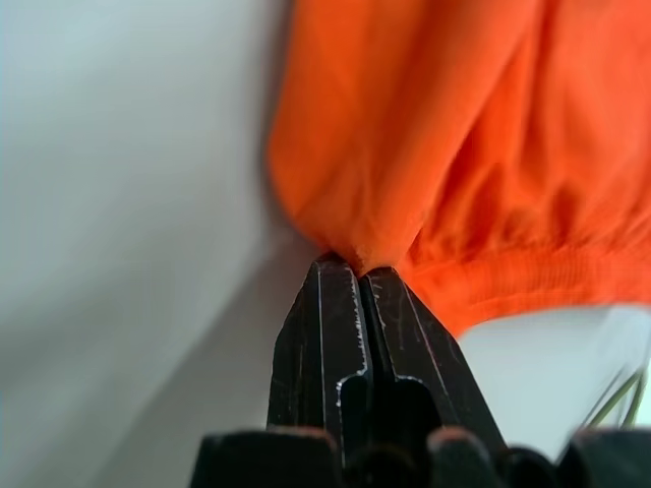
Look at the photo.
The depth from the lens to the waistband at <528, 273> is 13.5 cm.
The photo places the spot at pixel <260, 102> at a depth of 9.5 cm.
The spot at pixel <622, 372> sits 32.1 cm from the camera.
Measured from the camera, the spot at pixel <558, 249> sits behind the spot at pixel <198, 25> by 5.8 cm.
